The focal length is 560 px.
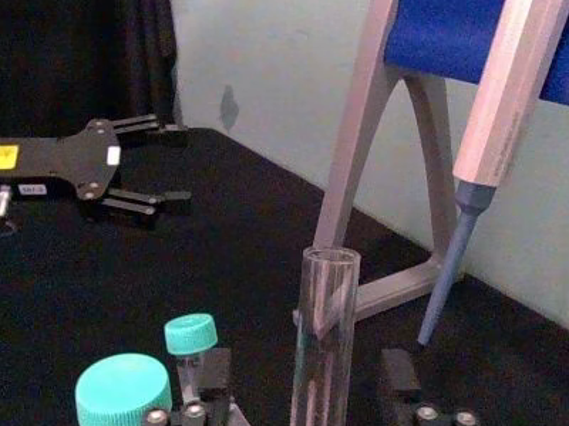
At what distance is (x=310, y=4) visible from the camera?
62.7cm

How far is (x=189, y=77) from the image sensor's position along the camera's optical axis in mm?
964

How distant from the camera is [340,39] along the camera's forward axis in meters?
0.60

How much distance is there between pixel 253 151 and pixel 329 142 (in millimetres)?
185

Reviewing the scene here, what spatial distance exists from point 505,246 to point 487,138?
23.3 centimetres

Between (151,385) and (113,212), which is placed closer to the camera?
(151,385)

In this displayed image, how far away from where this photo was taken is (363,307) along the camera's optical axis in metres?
0.45

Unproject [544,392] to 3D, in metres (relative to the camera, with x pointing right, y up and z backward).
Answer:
(0.173, -0.120, -0.377)

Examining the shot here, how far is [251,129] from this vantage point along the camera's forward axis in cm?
82.5

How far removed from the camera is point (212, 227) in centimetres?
60.2

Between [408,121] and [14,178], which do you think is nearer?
[14,178]

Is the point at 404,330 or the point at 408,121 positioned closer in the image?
the point at 404,330

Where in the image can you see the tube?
(323,381)

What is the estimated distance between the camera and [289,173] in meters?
0.74

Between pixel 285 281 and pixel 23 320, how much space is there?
0.22m

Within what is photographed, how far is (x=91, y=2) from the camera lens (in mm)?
914

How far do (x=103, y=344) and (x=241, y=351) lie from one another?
10.5cm

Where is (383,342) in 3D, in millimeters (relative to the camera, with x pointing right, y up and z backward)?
(75, -99, -429)
